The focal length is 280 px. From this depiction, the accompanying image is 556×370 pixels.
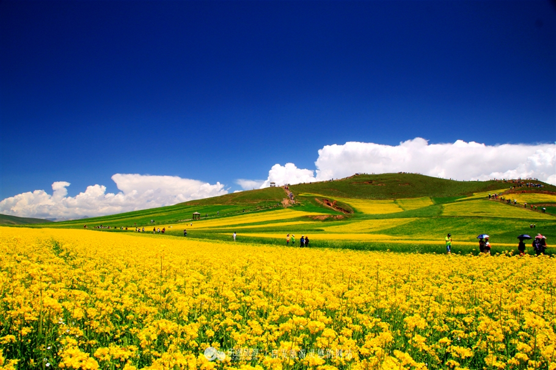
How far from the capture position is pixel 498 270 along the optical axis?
41.9 feet

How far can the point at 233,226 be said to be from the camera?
54531 millimetres

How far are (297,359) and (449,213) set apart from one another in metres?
52.6

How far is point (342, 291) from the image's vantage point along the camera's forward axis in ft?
23.4

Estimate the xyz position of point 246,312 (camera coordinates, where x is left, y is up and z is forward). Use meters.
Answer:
(0.73, -2.98, 6.62)

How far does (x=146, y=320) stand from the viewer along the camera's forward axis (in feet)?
17.2

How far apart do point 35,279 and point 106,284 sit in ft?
4.98

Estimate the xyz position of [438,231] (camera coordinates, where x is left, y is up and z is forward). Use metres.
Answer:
(-20.05, -5.74, 35.28)

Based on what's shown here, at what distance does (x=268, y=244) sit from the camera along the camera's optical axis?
1205 inches

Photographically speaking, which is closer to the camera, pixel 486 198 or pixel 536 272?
pixel 536 272

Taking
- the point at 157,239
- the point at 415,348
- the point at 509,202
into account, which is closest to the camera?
the point at 415,348

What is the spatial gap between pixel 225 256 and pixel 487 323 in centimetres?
1193

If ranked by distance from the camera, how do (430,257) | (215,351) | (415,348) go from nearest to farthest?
1. (215,351)
2. (415,348)
3. (430,257)

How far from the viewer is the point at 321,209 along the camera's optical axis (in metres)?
74.8

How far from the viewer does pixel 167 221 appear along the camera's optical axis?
75.1m

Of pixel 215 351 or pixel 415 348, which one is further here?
pixel 415 348

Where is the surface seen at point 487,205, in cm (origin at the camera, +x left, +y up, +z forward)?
(-3739, -365, 5047)

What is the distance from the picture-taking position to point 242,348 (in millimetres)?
4566

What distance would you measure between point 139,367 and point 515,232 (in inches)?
1493

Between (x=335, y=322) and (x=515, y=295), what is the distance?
5.57m

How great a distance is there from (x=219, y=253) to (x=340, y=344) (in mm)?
13517

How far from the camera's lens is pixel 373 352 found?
4.91m

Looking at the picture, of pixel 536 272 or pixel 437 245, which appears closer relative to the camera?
pixel 536 272
